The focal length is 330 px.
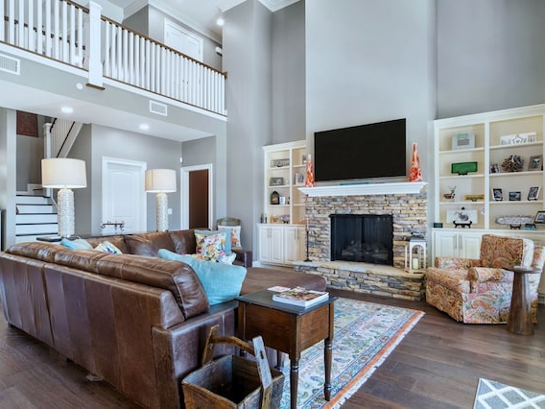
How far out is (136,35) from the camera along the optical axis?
216 inches

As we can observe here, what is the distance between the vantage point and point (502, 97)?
4941 millimetres

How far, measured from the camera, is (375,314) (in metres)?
3.87

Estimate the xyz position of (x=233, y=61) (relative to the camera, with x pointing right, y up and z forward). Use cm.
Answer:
(-84, 308, 709)

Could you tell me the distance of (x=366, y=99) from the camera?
5416mm

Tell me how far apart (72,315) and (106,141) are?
4.73 m

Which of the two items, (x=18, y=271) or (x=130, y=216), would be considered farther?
(x=130, y=216)

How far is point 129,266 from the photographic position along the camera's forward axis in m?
2.00

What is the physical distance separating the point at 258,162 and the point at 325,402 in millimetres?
5270

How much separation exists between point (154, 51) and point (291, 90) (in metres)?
2.80

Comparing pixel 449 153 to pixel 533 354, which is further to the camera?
pixel 449 153

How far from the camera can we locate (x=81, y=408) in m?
1.99

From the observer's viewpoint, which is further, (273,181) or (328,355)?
(273,181)

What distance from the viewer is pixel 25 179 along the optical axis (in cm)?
768

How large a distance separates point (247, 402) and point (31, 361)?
7.34 feet

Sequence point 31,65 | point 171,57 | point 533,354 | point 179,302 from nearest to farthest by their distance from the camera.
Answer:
point 179,302 → point 533,354 → point 31,65 → point 171,57

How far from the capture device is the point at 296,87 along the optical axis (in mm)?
6943

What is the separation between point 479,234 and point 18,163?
30.9ft

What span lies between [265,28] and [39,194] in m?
6.42

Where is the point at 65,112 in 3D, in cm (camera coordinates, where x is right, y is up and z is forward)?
(-332, 147, 520)

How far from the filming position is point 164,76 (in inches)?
233

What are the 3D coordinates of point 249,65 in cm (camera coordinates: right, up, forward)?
(-47, 289, 685)

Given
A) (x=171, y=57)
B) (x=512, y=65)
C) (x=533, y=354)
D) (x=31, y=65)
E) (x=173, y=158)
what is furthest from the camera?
(x=173, y=158)
